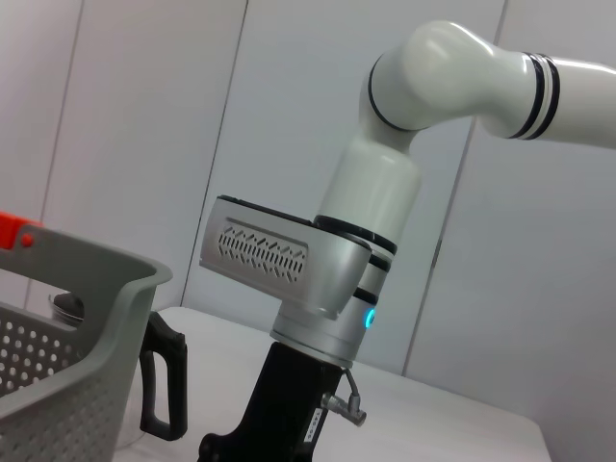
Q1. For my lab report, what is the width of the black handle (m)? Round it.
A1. Approximately 0.04 metres.

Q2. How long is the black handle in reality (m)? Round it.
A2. Approximately 0.10 metres.

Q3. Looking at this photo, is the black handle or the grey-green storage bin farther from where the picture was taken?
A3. The black handle.

